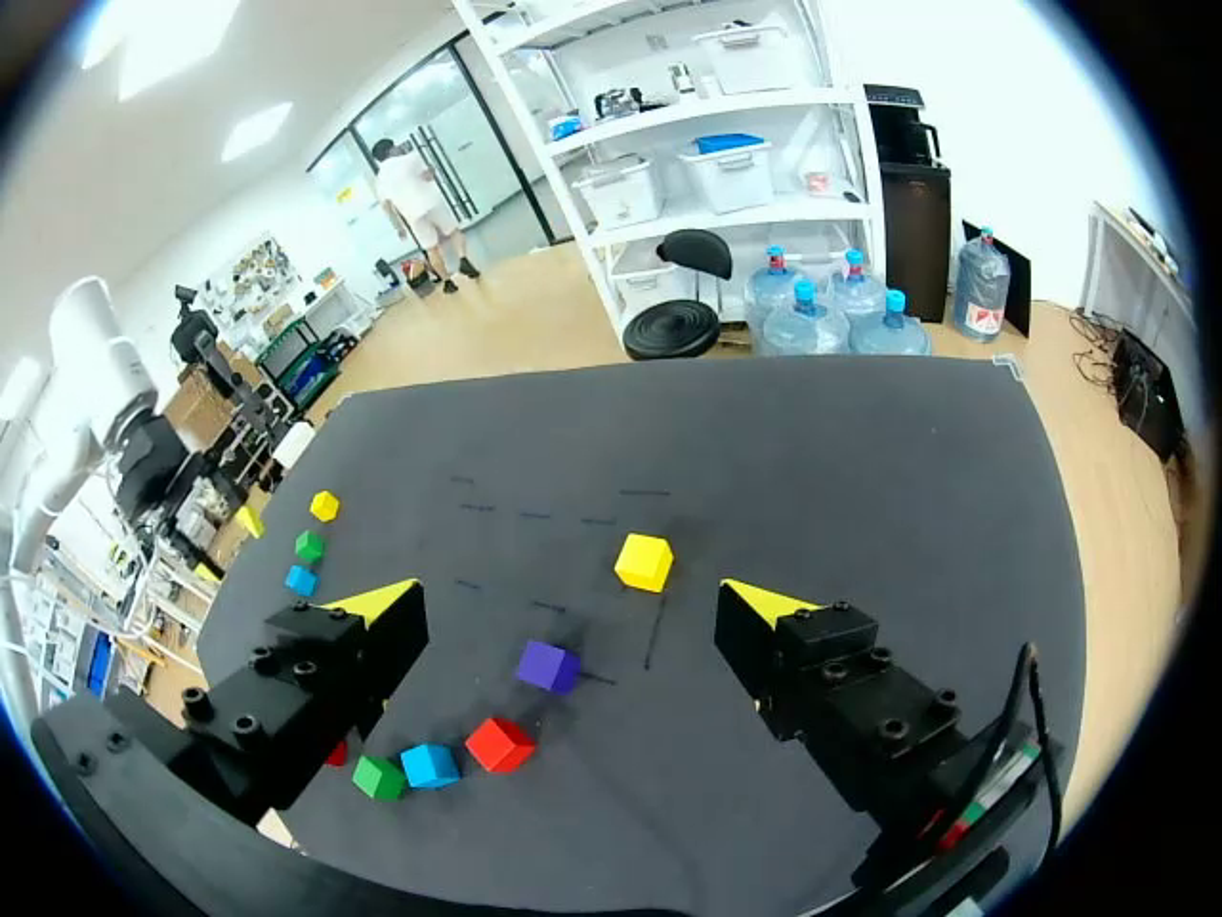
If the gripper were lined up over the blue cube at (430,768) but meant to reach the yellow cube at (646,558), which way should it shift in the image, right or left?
Right

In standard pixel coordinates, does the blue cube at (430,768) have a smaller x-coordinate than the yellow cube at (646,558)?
Yes

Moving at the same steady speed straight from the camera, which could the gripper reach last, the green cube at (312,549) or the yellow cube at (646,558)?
The green cube

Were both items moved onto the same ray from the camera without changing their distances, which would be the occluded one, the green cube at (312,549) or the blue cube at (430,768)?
The green cube

